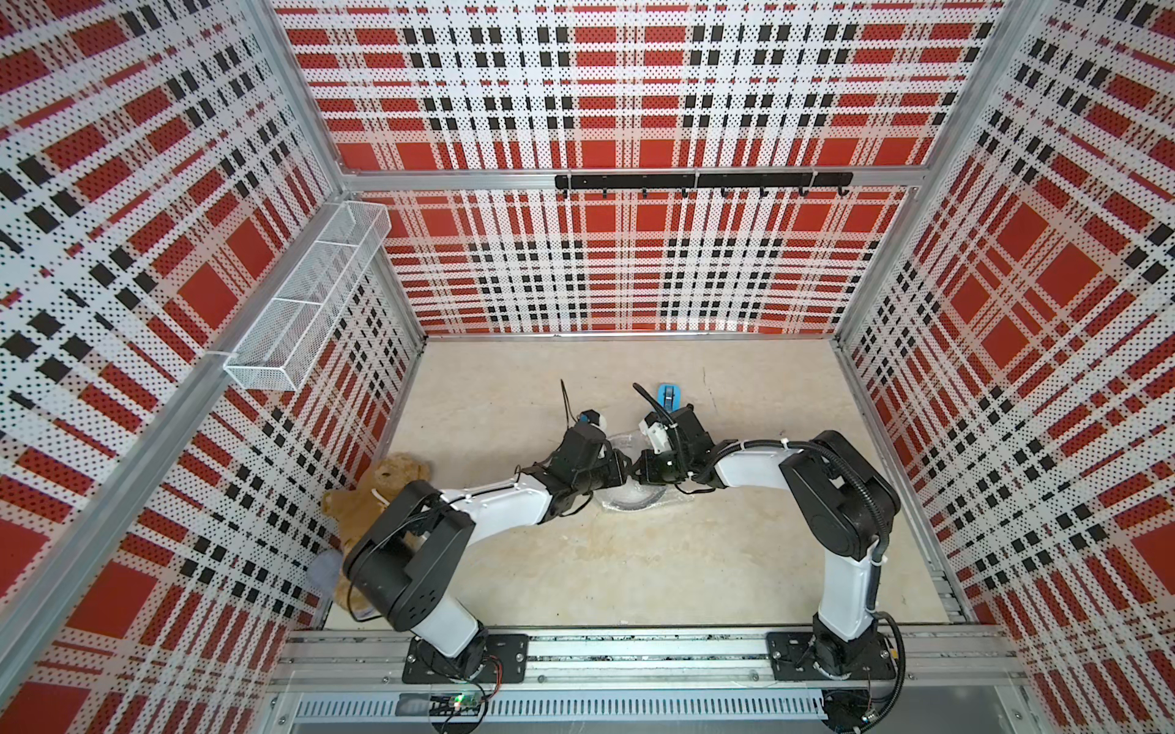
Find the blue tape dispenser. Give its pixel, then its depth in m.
(669, 396), 1.049 m
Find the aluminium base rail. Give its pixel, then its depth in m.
(573, 674), 0.740 m
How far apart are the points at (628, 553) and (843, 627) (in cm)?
37.9
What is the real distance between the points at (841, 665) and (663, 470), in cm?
40.0
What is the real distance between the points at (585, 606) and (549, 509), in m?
0.273
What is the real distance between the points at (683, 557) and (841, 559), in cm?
36.2
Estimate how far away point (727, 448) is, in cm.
72.2
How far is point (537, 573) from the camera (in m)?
0.844
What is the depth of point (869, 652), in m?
0.750
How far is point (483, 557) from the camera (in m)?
0.858
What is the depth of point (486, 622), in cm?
79.2
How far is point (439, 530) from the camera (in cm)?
46.4
